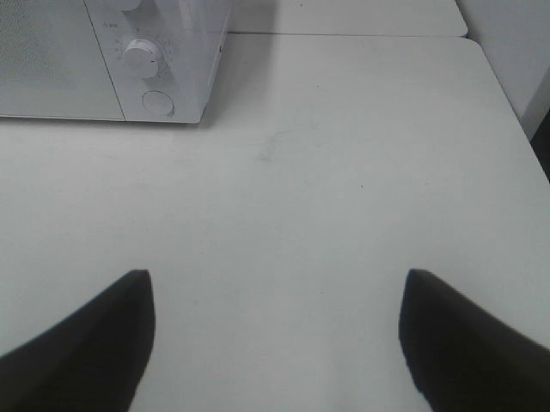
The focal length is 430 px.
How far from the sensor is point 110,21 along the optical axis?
0.430 m

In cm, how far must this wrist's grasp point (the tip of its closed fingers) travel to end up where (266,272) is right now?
28.2

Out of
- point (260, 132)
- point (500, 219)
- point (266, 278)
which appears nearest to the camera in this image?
point (266, 278)

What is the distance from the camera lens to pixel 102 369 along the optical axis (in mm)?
89

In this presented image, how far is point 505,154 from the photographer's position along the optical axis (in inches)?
19.96

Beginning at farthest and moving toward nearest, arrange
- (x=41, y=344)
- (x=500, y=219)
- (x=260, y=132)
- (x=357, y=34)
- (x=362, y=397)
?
1. (x=357, y=34)
2. (x=260, y=132)
3. (x=500, y=219)
4. (x=362, y=397)
5. (x=41, y=344)

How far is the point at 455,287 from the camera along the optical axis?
388 millimetres

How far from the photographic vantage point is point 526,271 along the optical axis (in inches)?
15.71

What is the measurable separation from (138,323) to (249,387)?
0.252 metres

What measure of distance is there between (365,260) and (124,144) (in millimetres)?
316

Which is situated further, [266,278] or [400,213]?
[400,213]

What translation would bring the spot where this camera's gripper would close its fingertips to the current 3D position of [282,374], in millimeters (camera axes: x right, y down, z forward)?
(6, 114, 216)

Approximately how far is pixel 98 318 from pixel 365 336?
1.005ft

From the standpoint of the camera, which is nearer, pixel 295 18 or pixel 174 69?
pixel 174 69

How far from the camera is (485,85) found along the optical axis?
1.979ft

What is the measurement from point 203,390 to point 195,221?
6.50 inches

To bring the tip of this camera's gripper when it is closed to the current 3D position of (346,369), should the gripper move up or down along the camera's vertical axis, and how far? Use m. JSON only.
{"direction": "down", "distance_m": 0.110}

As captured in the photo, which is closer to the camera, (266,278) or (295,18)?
(266,278)

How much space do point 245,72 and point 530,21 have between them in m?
0.372

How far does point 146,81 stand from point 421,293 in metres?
0.441

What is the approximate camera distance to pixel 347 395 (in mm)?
326

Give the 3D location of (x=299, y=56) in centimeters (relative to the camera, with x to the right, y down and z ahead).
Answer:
(3.7, -20.3, 65.6)

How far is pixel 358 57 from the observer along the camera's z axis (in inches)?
25.71

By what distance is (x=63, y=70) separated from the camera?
0.479 m

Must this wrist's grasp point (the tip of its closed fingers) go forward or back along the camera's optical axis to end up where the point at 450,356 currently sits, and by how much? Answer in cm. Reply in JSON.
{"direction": "back", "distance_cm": 2.7}

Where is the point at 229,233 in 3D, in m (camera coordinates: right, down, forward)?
(-0.046, 0.044, 0.430)

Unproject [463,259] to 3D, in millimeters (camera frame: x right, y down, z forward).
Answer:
(178, 67, 408)
